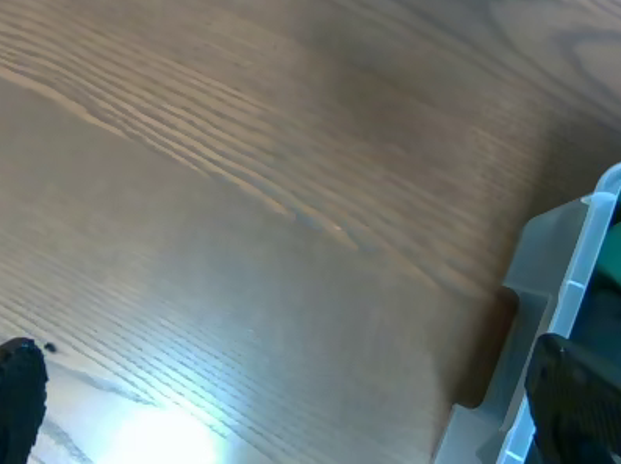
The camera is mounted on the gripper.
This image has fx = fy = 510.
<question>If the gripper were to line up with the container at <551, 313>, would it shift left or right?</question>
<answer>Right</answer>
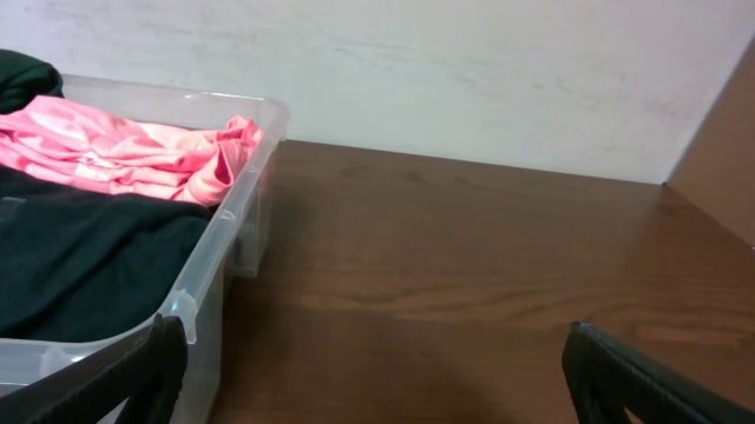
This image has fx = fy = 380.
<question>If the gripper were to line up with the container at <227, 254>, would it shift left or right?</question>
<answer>Left</answer>
